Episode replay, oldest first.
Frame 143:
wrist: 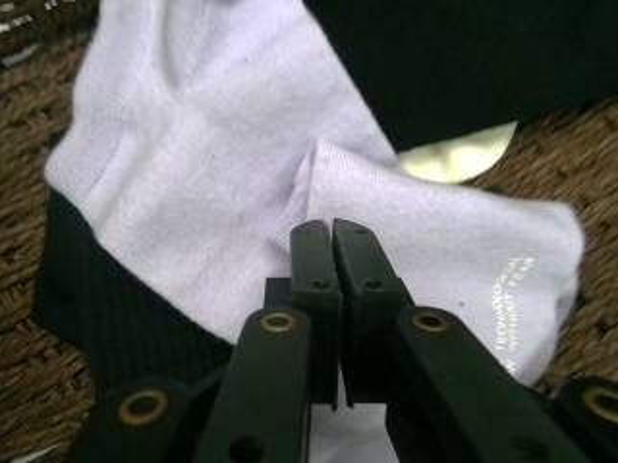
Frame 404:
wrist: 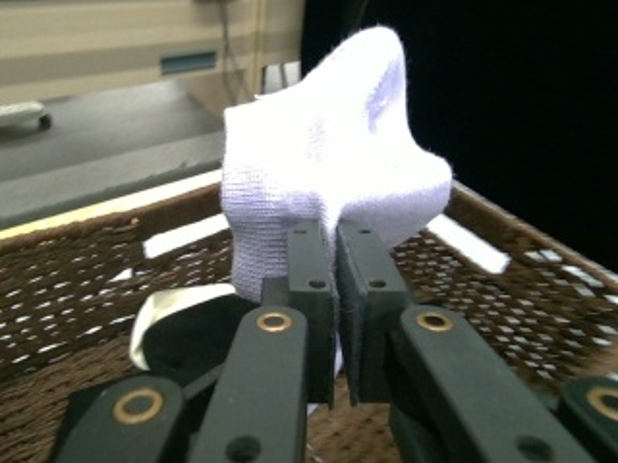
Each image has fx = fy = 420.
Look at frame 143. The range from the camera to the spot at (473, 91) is 13.1 centimetres.
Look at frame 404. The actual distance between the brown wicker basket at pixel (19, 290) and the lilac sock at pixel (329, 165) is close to 25.0 centimetres.
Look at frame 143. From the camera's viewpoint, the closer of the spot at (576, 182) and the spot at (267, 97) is the spot at (267, 97).
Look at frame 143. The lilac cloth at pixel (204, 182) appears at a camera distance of 11.4 centimetres.
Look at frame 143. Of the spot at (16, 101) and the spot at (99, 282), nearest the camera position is the spot at (99, 282).
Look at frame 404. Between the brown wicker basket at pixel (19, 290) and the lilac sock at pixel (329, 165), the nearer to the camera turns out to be the lilac sock.
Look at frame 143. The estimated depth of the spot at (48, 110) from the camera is 14.2 centimetres.
